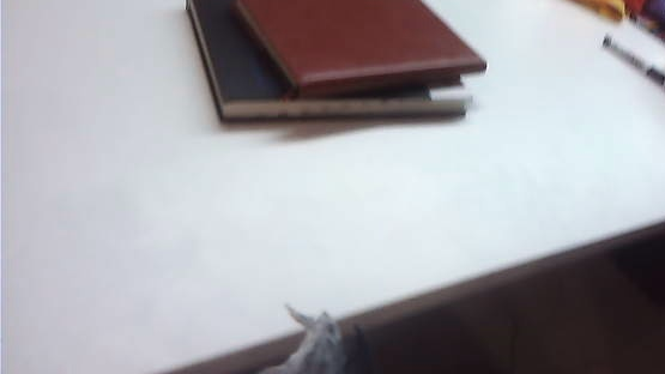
- How far should the end effector advance along its axis to be level with the thin dark red leather-like book located at (337, 41)?
- Approx. 15.9 inches.
- need to line the fingers up with the black book located at (248, 85), which way, left or right?
- I'm going with left.
- With respect to the gripper, is the thin dark red leather-like book located at (337, 41) located on the left or on the right?
- Left for the thin dark red leather-like book located at (337, 41).
- Estimate depth: the black book located at (248, 85).
- 17.3 inches.
